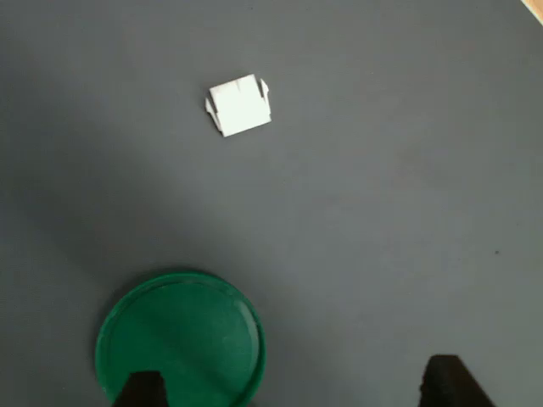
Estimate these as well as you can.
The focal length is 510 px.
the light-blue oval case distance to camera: Light-blue oval case not visible.
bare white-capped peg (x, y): Not visible.
